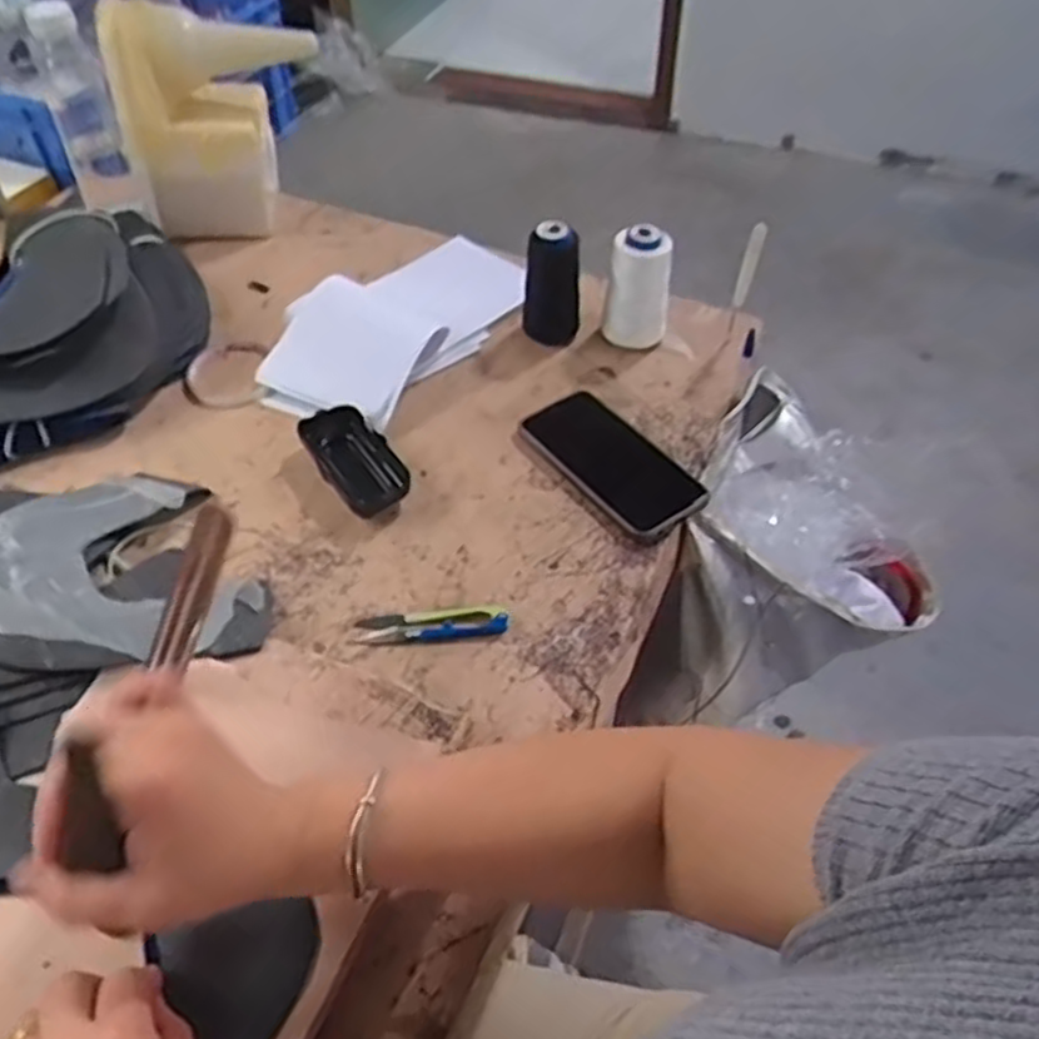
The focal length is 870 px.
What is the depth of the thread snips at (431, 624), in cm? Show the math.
Edge pixels: (353, 635), (510, 620)
Physical size ≈ 10.6 cm
Size in pixels = √((510 − 353)² + (635 − 620)²) = 158 px
Distance = focal length × physical size / size in pixels = 870 × 10.6 / 158 = 58.4 cm
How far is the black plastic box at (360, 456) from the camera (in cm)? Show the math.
Edge pixels: (319, 410), (390, 509)
Physical size ≈ 9.5 cm
Size in pixels = √((390 − 319)² + (509 − 410)²) = 122 px
Distance = focal length × physical size / size in pixels = 870 × 9.5 / 122 = 67.7 cm
